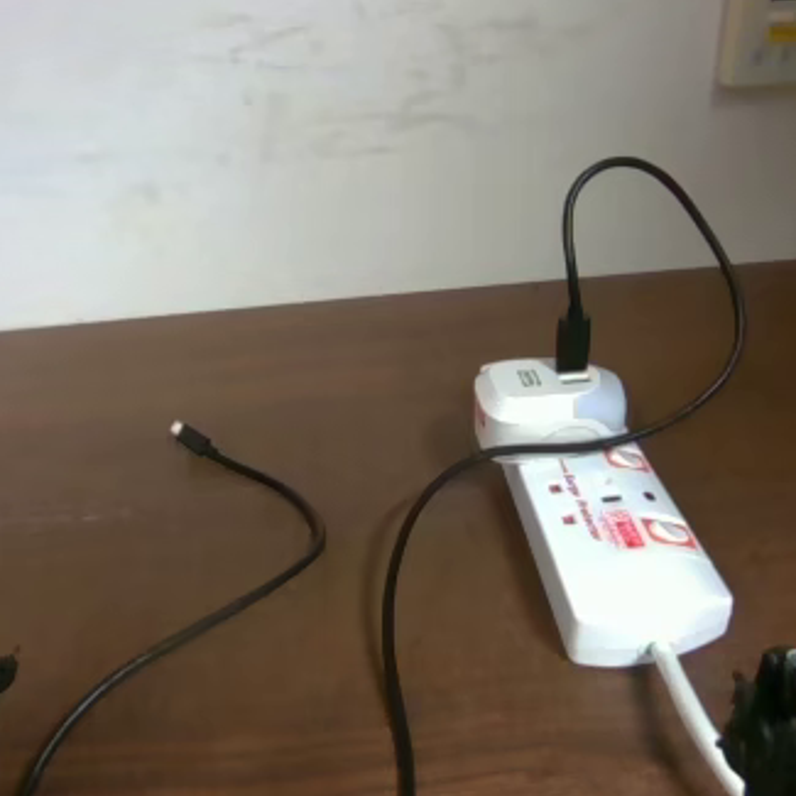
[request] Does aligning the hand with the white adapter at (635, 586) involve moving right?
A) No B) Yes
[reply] B)
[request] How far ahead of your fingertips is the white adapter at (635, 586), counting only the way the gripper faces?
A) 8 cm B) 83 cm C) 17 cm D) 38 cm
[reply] C)
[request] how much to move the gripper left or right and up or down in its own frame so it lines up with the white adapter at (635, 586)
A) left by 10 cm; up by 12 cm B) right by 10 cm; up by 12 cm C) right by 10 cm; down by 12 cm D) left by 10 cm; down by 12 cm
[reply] C)
